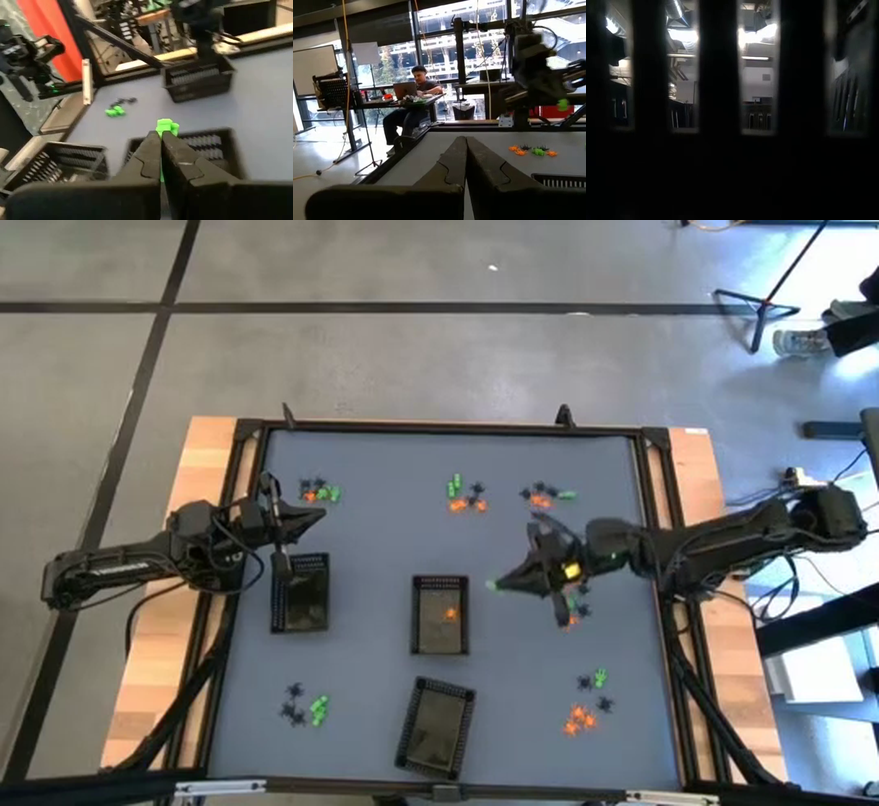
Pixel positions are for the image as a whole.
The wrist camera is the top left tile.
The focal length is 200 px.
Question: From the camera, how far is point 19,114? In inches, please. Digits only.
Answer: 77.7

Question: Distance of point 171,96 from the lens? In inches, please. Digits only.
Answer: 17.7

Question: How far is point 179,178 from me, looking through this camera? In inches, please. Digits only.
Answer: 2.8

Question: Along the viewing direction, how far away is point 233,48? In inches, please. Digits only.
Answer: 22.9

